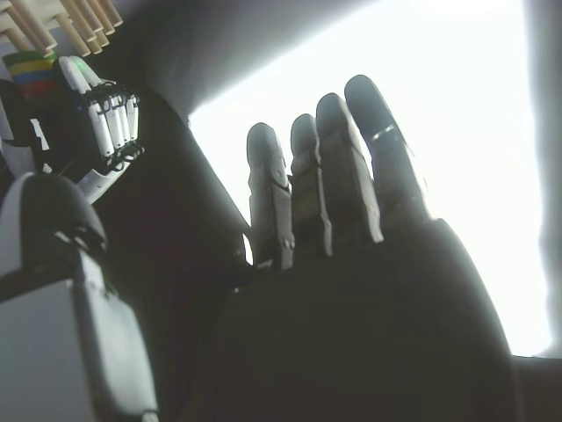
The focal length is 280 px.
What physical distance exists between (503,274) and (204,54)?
34.82 inches

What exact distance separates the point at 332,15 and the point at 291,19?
0.315 ft

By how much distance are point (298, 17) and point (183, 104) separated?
37.1 centimetres

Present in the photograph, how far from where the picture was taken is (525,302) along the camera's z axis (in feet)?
1.92

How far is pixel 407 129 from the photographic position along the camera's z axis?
0.56 meters

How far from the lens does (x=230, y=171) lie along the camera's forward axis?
2.492 feet

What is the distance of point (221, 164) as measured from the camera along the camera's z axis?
763 millimetres

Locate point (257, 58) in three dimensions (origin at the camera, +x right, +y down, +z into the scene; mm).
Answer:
(-100, -378, 664)

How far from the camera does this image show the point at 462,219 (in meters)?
0.56

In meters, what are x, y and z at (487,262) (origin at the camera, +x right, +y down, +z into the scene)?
(0.400, 0.103, 0.572)

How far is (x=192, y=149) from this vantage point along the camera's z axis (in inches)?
30.83

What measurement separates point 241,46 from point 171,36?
0.22m

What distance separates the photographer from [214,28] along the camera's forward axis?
27.06 inches

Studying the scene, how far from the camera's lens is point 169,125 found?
76.4 cm

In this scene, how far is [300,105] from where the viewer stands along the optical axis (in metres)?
0.64

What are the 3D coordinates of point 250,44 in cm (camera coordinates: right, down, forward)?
(-11.7, -41.1, 66.1)
